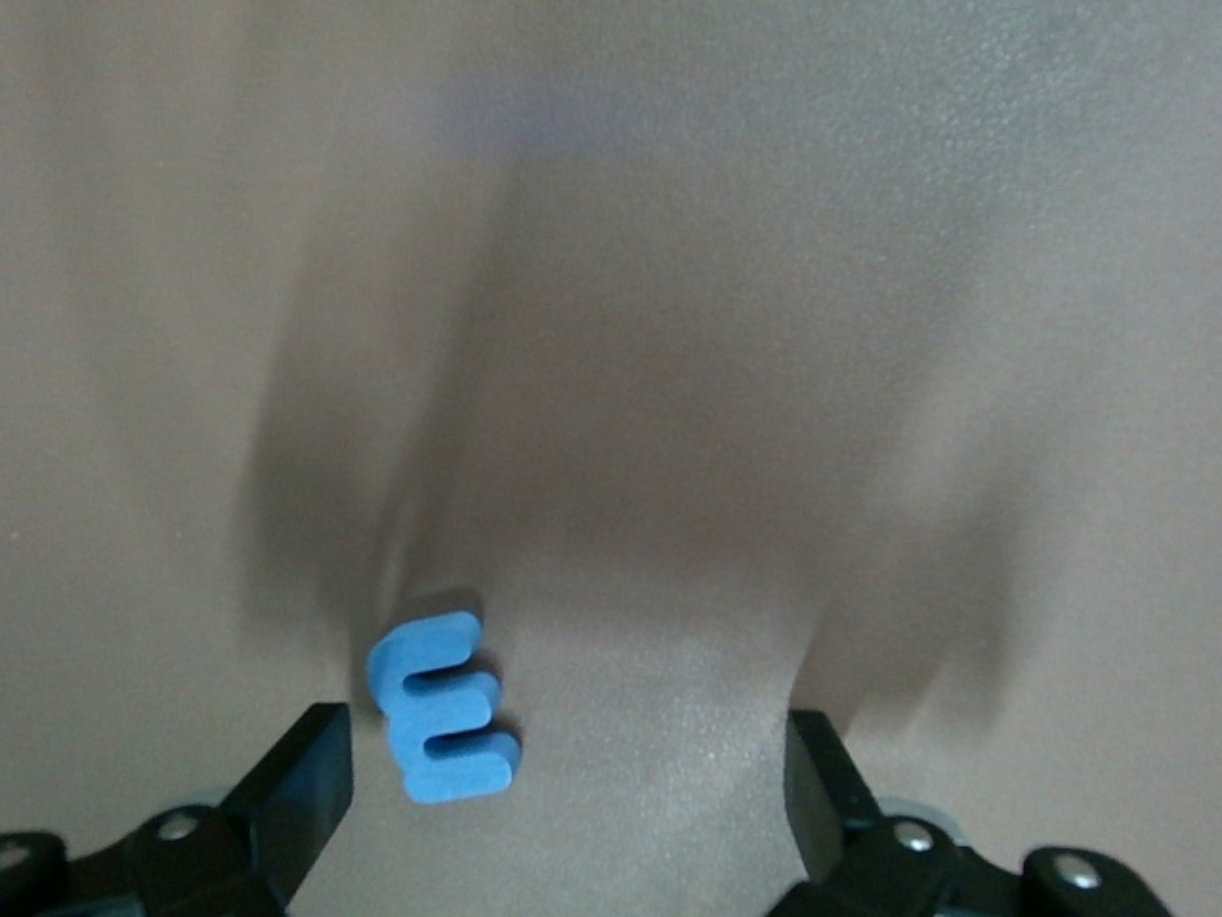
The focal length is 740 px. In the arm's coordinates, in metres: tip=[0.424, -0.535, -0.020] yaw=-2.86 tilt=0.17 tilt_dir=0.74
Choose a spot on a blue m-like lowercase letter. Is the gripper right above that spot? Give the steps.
Blue m-like lowercase letter: pixel (438, 705)
Going straight down, the gripper lands at: (570, 746)
Gap right in the image ≈ -0.022 m
Gap up in the image ≈ 0.018 m
Image right, in the arm's axes = (cos(yaw), sin(yaw)) = (cos(-2.86), sin(-2.86)) = (-0.961, -0.278)
Image up, in the arm's axes = (-sin(yaw), cos(yaw)) = (0.278, -0.961)
Move = gap right · image right + gap up · image up = -0.022 · (-0.961, -0.278) + 0.018 · (0.278, -0.961) = (0.026, -0.011) m
New position = tip + move = (0.424, -0.535) + (0.026, -0.011) = (0.450, -0.546) m
Length of the move = √(0.026² + (-0.011)²) = 0.028 m
Lined up (within 0.02 m)? 0.028 ≥ 0.02, so no
